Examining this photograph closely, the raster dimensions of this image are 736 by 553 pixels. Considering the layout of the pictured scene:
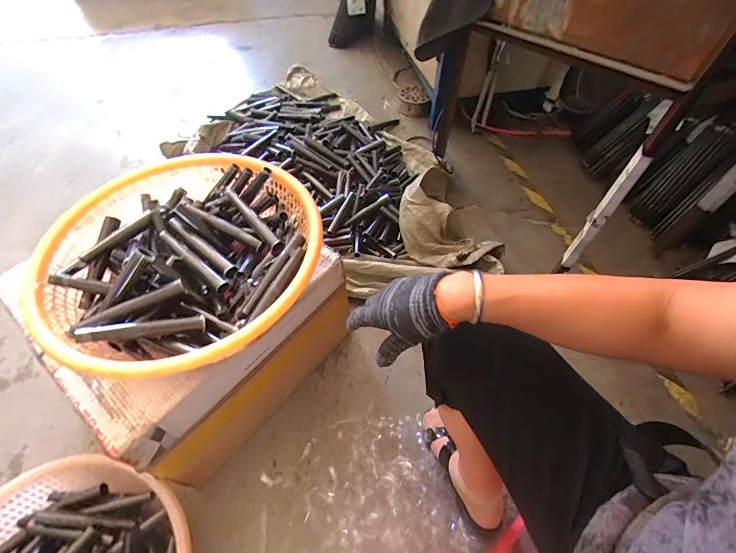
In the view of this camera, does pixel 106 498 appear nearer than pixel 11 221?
Yes

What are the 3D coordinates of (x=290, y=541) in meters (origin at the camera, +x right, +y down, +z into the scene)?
(-0.138, 0.474, 0.658)

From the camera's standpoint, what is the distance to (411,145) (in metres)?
1.32

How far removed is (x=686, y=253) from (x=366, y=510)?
1092 millimetres

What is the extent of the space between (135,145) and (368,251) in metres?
1.02

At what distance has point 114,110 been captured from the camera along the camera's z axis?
150.4 cm

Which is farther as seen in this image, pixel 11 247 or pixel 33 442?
pixel 11 247

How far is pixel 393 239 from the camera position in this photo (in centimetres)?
104.4

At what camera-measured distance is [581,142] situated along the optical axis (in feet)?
4.26

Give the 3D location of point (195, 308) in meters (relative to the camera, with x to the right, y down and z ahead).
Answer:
(-0.263, 0.048, 0.559)

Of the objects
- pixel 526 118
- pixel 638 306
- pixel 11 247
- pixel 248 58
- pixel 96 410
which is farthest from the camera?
pixel 248 58

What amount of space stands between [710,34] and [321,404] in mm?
916

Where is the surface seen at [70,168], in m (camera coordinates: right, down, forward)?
(-0.968, -0.350, 1.196)

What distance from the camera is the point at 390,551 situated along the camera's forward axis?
2.035 feet

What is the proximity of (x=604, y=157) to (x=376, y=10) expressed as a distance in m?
1.32

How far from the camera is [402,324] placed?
411mm

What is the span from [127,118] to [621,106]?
179.5cm

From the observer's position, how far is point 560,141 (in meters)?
1.33

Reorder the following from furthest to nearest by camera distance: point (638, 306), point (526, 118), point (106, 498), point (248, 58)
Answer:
point (248, 58)
point (526, 118)
point (106, 498)
point (638, 306)

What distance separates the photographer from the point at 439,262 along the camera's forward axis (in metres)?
0.95

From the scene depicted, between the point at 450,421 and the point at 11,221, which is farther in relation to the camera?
the point at 11,221

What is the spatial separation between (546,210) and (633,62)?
0.61 m

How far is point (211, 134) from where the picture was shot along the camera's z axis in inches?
49.85
